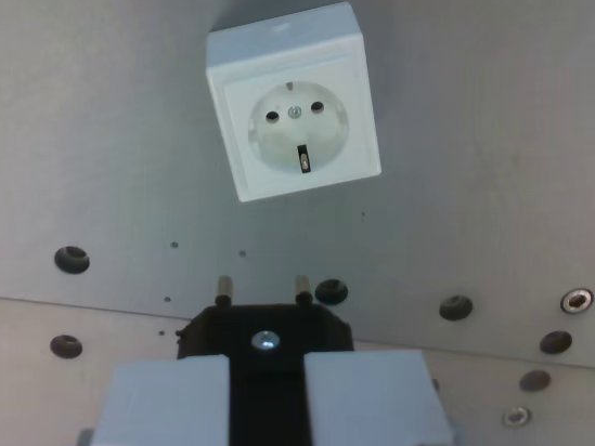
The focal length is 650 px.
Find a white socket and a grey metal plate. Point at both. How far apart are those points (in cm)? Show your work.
White socket: pixel (287, 77), depth ≈ 24.6 cm
Grey metal plate: pixel (59, 122), depth ≈ 30.9 cm
Difference across the image ≈ 10.4 cm
Depth difference = 30.9 − 24.6 = 6.3 cm
Straight-line distance = √(difference across the image² + depth difference²) = √(10.4² + 6.3²) = 12.2 cm
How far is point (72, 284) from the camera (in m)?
0.354
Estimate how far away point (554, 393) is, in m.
0.398
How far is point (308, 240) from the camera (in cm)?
34.2
